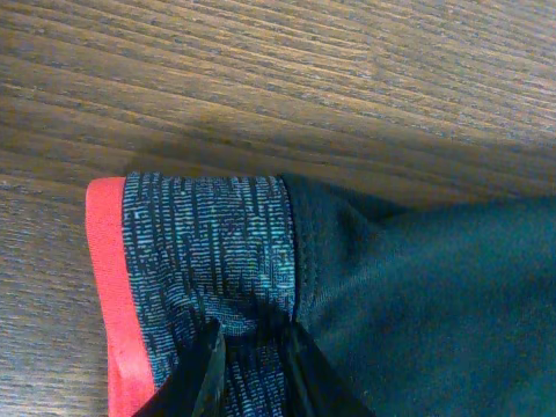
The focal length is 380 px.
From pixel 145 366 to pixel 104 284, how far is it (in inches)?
0.84

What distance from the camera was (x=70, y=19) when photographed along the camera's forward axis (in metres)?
0.099

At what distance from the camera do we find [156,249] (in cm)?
8.4

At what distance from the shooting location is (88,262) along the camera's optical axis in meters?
0.100

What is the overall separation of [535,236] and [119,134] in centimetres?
13.6

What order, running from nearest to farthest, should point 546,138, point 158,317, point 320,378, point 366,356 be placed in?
point 320,378 → point 158,317 → point 366,356 → point 546,138

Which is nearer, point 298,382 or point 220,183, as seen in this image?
point 298,382

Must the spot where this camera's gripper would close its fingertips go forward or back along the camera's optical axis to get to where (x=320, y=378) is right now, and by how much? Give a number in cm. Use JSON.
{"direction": "back", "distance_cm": 3.3}

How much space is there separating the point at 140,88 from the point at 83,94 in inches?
0.60

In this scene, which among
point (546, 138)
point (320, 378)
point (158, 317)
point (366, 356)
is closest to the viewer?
point (320, 378)

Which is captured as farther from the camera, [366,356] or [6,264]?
[366,356]

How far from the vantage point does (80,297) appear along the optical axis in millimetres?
99

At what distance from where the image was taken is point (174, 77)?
106 millimetres

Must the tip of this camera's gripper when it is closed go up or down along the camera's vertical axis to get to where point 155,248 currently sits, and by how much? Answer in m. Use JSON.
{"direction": "up", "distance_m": 0.025}

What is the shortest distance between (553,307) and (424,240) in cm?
5.8

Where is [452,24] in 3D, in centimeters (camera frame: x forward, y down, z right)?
(13.1, -6.3, 5.9)

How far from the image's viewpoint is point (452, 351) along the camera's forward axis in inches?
4.87

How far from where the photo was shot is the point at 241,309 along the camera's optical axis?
0.293ft

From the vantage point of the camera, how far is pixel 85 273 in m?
0.099

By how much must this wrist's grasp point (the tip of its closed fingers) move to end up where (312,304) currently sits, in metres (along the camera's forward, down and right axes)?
(0.004, -0.009, 0.015)

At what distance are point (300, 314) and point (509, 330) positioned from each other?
0.266 ft

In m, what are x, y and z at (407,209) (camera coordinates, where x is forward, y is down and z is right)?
(0.125, 0.000, 0.042)

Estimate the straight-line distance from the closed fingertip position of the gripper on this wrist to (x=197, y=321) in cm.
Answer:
1.7

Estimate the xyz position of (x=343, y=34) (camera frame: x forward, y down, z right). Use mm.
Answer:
(120, -55, 21)

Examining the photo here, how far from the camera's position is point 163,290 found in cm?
8.5

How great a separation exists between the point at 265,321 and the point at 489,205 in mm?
89

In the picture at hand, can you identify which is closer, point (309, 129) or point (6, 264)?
point (6, 264)
